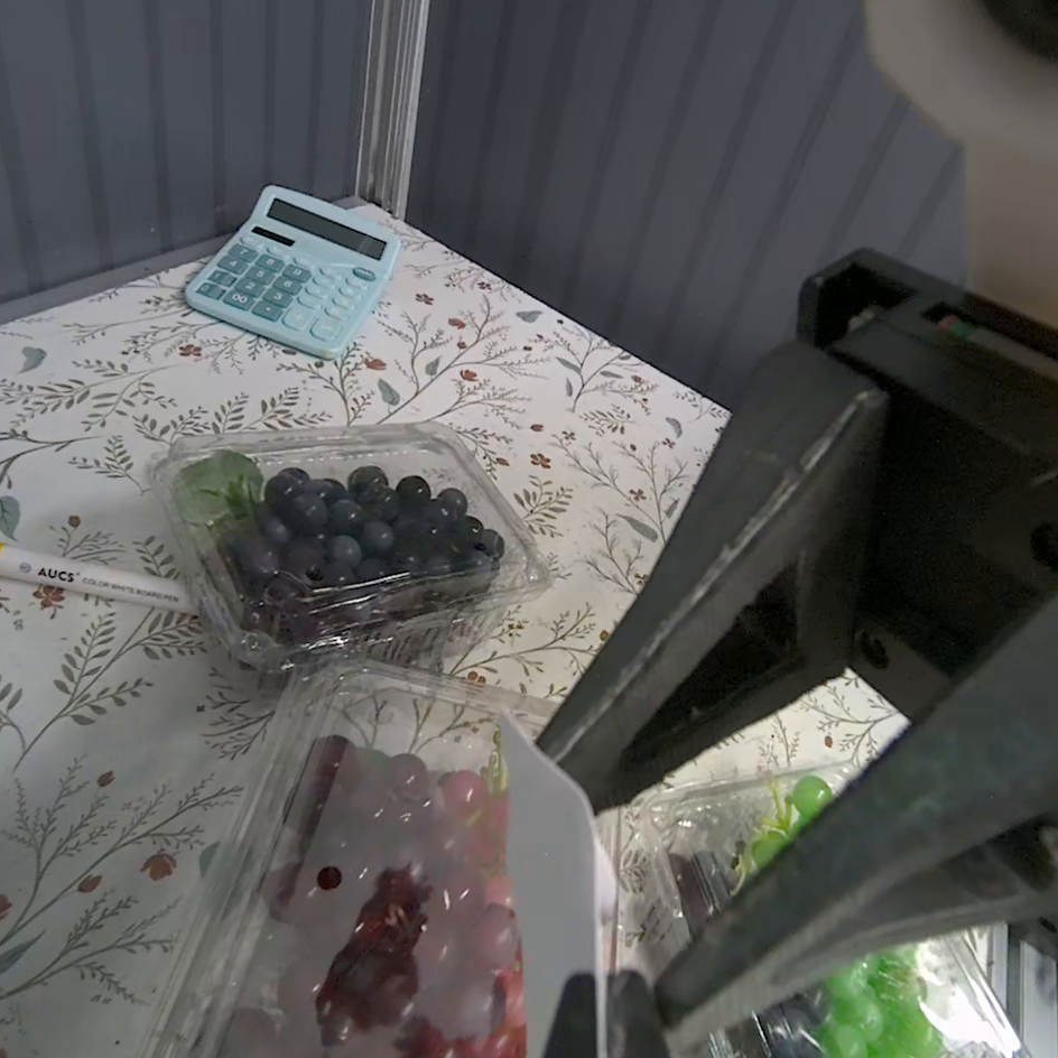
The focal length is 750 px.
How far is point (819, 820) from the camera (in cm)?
8.9
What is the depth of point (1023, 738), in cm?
8.3
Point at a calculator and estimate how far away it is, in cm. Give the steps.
Pixel: (297, 277)
Edge pixels: (227, 242), (377, 302)
Size in the image = sqrt((377 - 227)^2 + (302 - 242)^2) = 162 px
True size ≈ 12.5 cm
Distance = focal length * true size / size in the image = 750 * 12.5 / 162 = 57.9 cm
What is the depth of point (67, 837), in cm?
31.2
